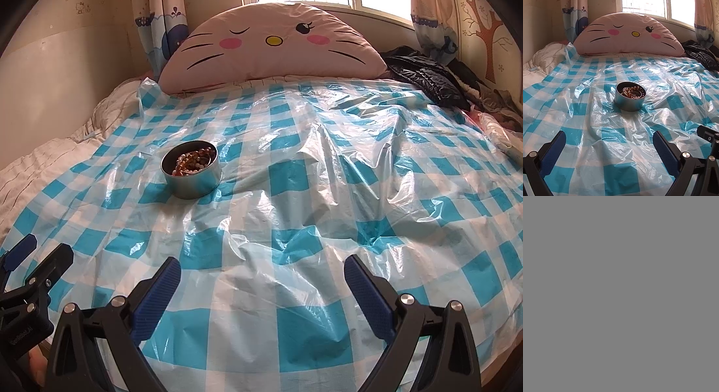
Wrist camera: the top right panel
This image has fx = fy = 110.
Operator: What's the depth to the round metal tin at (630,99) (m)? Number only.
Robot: 0.307
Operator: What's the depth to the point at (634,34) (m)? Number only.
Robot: 0.841
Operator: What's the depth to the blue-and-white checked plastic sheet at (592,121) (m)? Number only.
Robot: 0.262
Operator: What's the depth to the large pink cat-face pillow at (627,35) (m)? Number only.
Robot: 0.842
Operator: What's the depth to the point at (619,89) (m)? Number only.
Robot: 0.359
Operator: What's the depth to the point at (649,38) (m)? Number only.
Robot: 0.850
